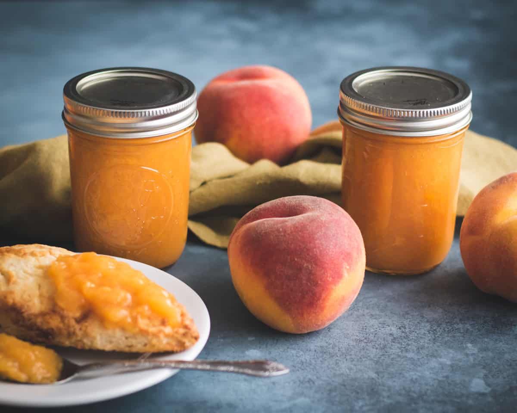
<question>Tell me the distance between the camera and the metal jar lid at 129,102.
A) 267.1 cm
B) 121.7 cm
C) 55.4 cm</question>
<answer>C</answer>
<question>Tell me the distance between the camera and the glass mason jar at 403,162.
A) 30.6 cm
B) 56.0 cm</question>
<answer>B</answer>
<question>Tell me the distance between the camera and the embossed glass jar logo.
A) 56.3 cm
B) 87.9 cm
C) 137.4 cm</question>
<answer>A</answer>
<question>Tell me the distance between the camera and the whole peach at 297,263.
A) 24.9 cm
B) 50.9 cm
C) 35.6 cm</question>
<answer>B</answer>
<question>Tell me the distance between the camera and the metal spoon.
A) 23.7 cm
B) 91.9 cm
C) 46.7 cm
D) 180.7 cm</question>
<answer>C</answer>
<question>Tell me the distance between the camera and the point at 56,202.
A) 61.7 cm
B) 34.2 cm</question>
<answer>A</answer>
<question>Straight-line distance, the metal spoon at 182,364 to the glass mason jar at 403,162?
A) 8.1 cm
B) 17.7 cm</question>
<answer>B</answer>
